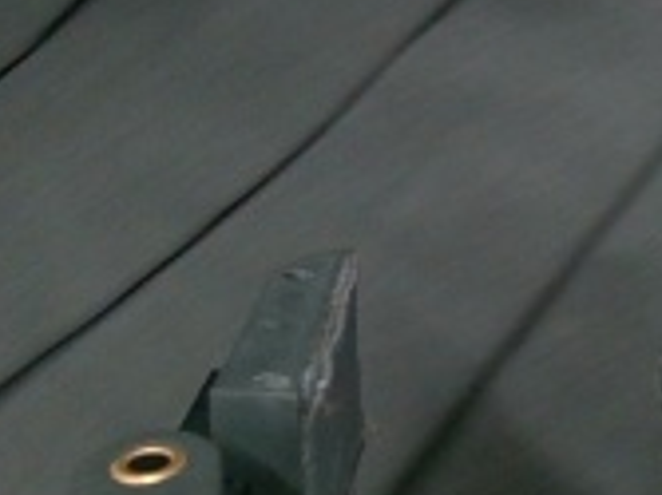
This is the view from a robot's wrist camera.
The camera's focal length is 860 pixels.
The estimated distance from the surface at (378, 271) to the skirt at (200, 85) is 0.072m.
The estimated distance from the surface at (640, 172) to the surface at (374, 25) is 0.077m.
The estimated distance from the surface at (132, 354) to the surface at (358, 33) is 0.094m.
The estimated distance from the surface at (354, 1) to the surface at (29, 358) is 0.113m.
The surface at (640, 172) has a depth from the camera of 0.173m.
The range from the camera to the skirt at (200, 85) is 0.216m.
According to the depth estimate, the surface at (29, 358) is 0.184m from the camera.
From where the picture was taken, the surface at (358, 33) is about 0.213m away.
